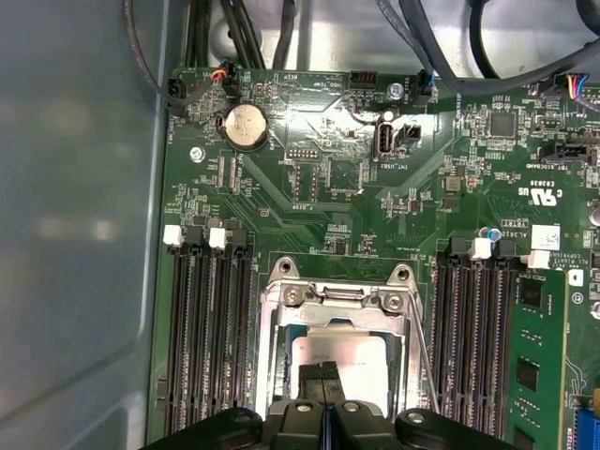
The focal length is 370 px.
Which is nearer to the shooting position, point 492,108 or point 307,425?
point 307,425

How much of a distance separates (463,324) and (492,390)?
32 mm

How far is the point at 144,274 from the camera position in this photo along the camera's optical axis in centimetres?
17.4

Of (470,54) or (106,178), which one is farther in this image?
(470,54)

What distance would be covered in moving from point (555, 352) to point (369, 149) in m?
0.114

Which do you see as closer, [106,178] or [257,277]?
[106,178]

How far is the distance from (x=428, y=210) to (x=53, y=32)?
0.517 ft

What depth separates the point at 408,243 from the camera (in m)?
0.176

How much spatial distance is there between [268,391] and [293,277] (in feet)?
0.179

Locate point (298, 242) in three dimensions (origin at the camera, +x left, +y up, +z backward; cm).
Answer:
(0.0, -0.6, -17.9)

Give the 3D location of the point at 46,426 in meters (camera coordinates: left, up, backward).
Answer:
(0.078, -0.061, -0.113)

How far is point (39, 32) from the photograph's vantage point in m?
0.100

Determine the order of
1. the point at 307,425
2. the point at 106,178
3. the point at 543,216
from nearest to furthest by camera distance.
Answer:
the point at 307,425
the point at 106,178
the point at 543,216

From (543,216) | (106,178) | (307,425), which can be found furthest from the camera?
(543,216)

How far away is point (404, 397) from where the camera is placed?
0.562 ft

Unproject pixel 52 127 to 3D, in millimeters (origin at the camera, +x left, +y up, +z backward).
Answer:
(72, 29, -107)

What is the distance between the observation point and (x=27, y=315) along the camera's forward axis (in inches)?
4.05

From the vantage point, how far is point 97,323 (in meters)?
0.138

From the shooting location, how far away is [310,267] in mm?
178

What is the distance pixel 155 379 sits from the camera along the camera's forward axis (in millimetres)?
178

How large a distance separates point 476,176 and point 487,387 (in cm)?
9.8

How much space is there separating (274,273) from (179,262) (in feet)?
0.147

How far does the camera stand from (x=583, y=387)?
0.171 m
